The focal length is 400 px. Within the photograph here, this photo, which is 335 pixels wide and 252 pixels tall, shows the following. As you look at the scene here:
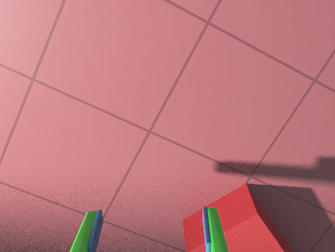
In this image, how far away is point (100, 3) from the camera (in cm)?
14.3

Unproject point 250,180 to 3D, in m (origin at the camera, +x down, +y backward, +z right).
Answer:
(0.024, -0.175, 0.037)

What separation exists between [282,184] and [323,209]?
2.5 centimetres

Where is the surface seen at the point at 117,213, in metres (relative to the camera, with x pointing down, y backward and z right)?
(0.039, -0.180, -0.022)

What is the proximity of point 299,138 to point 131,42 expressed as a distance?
0.263 ft

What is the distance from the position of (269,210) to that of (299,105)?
0.170 ft

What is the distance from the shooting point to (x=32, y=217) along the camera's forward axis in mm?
179

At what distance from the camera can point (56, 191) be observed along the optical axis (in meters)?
0.174

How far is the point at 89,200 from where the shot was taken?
177mm

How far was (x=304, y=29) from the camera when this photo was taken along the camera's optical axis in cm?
14.8

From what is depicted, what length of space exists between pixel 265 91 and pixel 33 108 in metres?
0.092

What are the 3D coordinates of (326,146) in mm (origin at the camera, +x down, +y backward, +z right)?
(9, -168, 68)

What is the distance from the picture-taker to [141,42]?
0.149 m

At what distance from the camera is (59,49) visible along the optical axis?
5.87 inches

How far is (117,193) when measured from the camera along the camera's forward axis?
6.91 inches

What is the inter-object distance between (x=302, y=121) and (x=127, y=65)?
7.5 centimetres

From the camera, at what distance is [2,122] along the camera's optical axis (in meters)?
0.161
